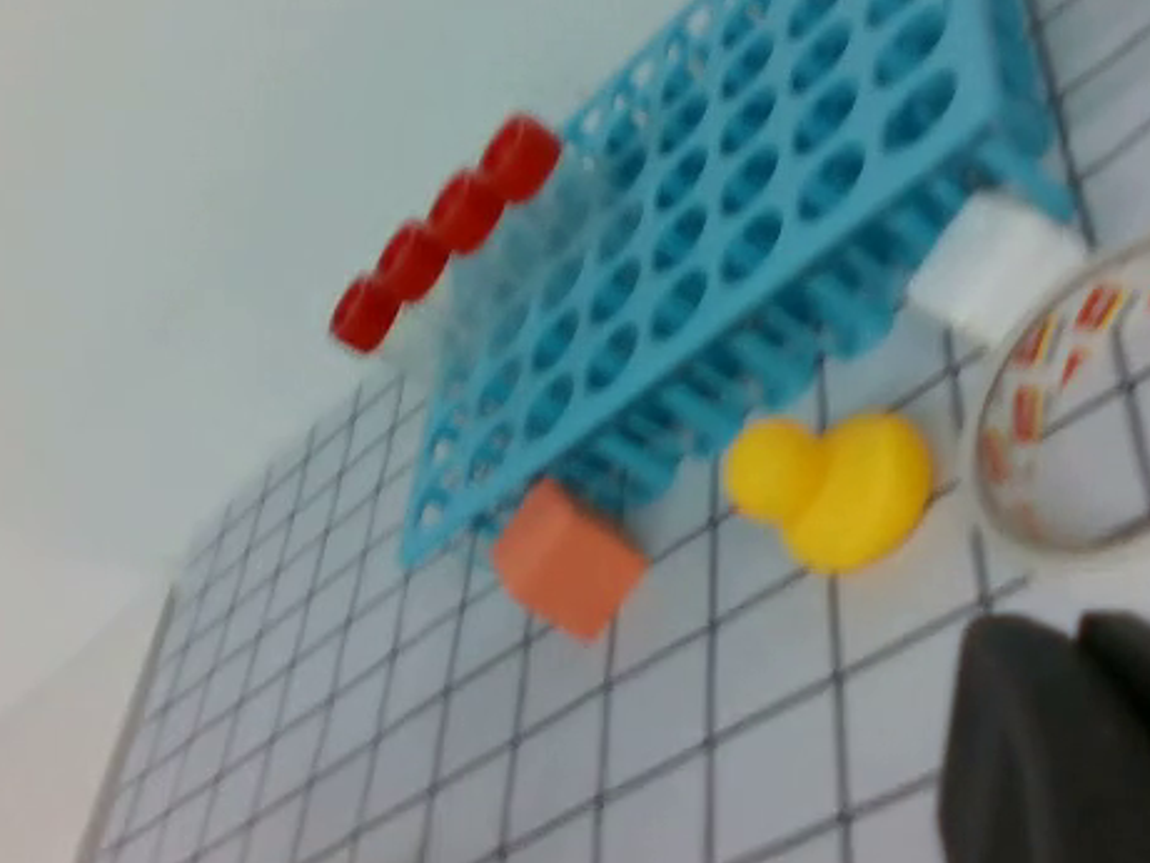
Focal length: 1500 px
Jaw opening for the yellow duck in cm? About 5.2 cm
